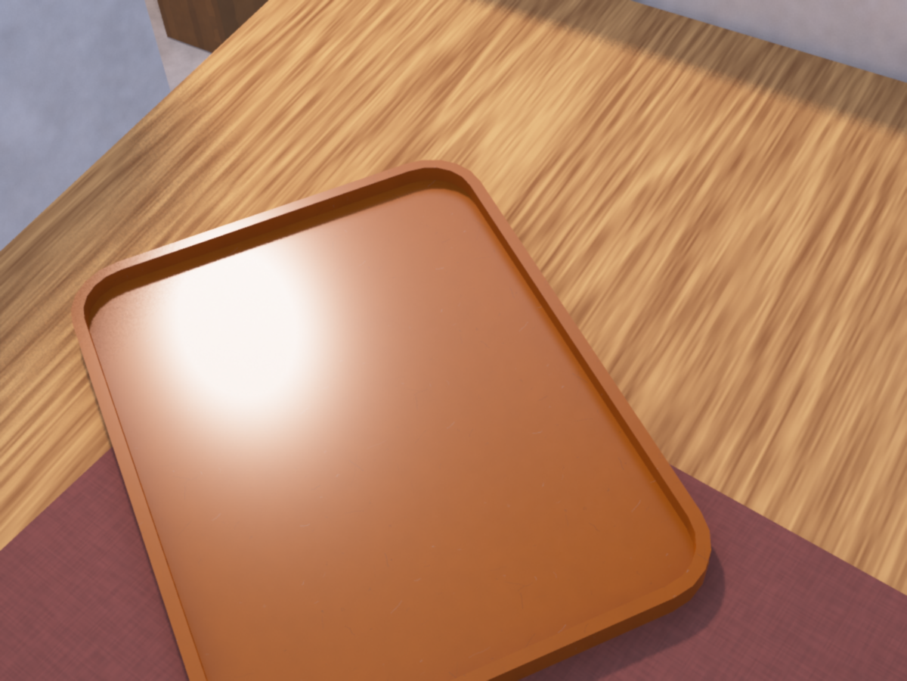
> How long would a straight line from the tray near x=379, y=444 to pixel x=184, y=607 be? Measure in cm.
10.6 cm
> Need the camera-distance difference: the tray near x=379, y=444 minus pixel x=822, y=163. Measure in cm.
Estimated -10.0 cm.
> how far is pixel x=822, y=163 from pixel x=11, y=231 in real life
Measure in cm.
roughly 61.9 cm
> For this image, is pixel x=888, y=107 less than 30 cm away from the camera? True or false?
false
